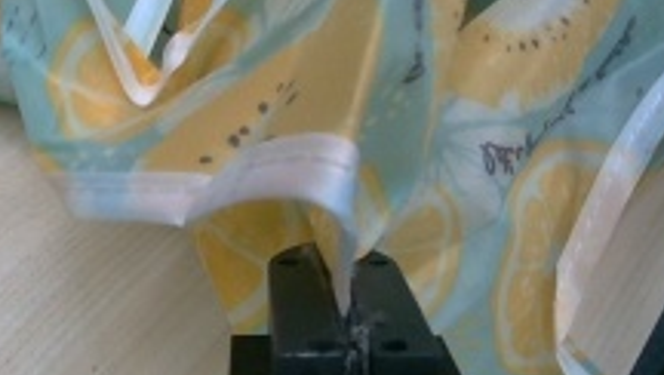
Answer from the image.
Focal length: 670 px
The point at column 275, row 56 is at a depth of 6 in.
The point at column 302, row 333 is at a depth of 3 in.
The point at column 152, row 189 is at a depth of 6 in.
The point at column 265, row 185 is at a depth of 4 in.
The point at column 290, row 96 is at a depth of 5 in.
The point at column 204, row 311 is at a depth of 7 in.
